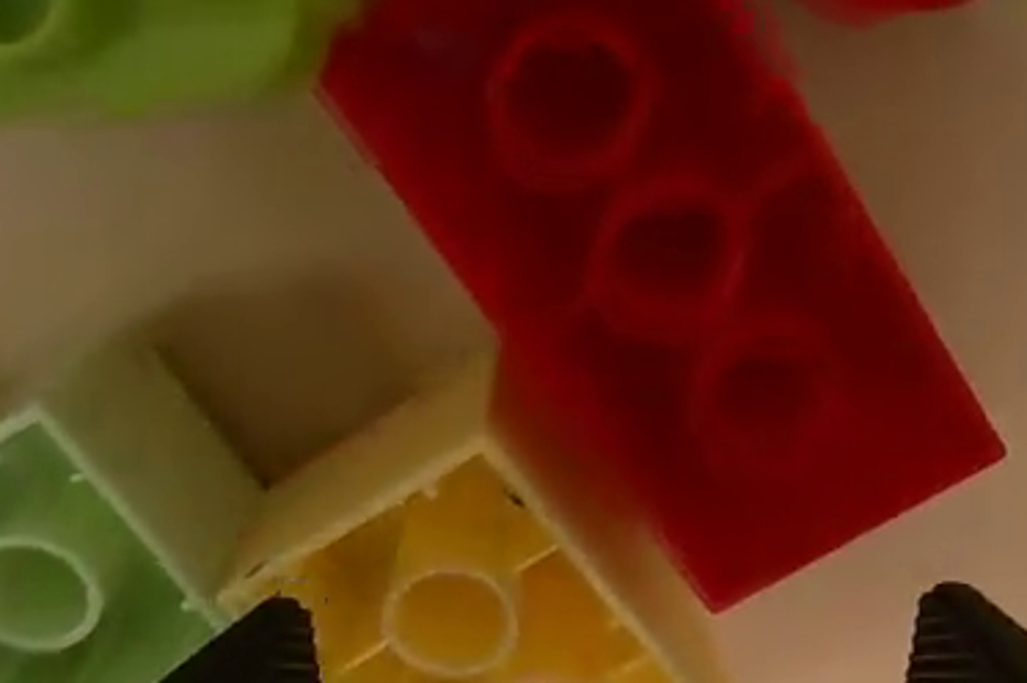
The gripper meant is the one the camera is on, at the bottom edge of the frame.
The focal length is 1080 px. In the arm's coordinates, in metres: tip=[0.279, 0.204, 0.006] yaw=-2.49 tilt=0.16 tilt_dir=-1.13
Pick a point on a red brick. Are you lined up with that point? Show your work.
Red brick: at (659, 240)
Where the gripper would land: (614, 582)
Error right in the image: about 0.005 m
Error up in the image: about 0.034 m
Image right, in the arm's axes = (cos(yaw), sin(yaw)) = (cos(-2.49), sin(-2.49)) = (-0.795, -0.606)
Image up, in the arm's axes = (-sin(yaw), cos(yaw)) = (0.606, -0.795)
Move = error right * image right + error up * image up = 0.005 * (-0.795, -0.606) + 0.034 * (0.606, -0.795) = (0.017, -0.030) m
New position = tip + move = (0.279, 0.204) + (0.017, -0.030) = (0.296, 0.174) m
Distance to move = sqrt(0.017^2 + (-0.030)^2) = 0.034 m
Lined up (within 0.02 m)? 0.034 >= 0.02, so no
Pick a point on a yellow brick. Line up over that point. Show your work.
Yellow brick: at (502, 651)
Where the gripper would land: (614, 582)
Error right in the image: about -0.011 m
Error up in the image: about -0.008 m
Image right, in the arm's axes = (cos(yaw), sin(yaw)) = (cos(-2.49), sin(-2.49)) = (-0.795, -0.606)
Image up, in the arm's axes = (-sin(yaw), cos(yaw)) = (0.606, -0.795)
Move = error right * image right + error up * image up = -0.011 * (-0.795, -0.606) + (-0.008) * (0.606, -0.795) = (0.004, 0.013) m
New position = tip + move = (0.279, 0.204) + (0.004, 0.013) = (0.283, 0.217) m
Distance to move = sqrt(0.004^2 + 0.013^2) = 0.014 m
Lined up before moving (within 0.02 m)? 0.014 < 0.02, so yes
